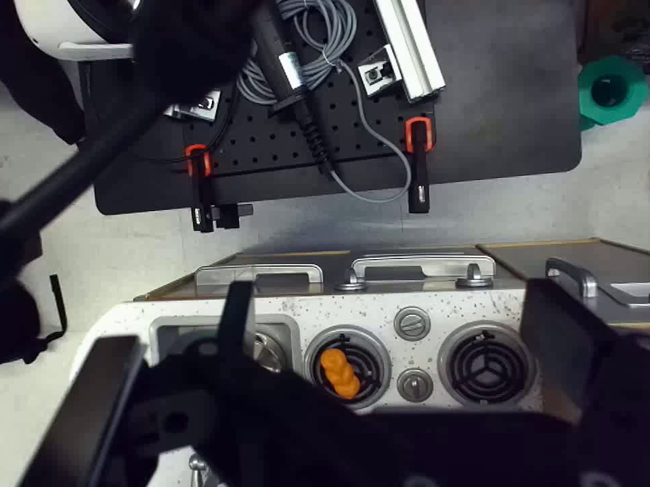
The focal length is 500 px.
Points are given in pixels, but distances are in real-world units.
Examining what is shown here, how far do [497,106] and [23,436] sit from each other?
5.734ft

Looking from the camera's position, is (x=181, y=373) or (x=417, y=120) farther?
(x=417, y=120)

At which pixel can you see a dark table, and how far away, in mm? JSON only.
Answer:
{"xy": [495, 122], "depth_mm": 612}

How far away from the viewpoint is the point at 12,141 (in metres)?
1.416

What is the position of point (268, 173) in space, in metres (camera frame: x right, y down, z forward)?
(-0.076, -0.094, 0.660)

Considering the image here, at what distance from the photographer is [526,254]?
102.9 centimetres

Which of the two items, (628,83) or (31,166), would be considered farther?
(31,166)

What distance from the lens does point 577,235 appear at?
1273mm

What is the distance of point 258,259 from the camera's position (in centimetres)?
107.8

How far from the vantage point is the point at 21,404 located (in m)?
1.576

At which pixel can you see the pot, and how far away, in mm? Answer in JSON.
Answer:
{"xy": [267, 351], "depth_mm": 790}

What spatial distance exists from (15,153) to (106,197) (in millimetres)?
968

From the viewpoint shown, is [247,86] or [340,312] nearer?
[247,86]

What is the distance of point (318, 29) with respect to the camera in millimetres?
636

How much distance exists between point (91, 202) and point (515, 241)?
3.870 feet

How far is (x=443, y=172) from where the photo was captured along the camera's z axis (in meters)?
0.629

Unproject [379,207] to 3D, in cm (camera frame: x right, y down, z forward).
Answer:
(14.2, -9.6, 131.5)

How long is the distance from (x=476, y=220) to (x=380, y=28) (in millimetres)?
775

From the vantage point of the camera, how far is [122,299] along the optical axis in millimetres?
1470
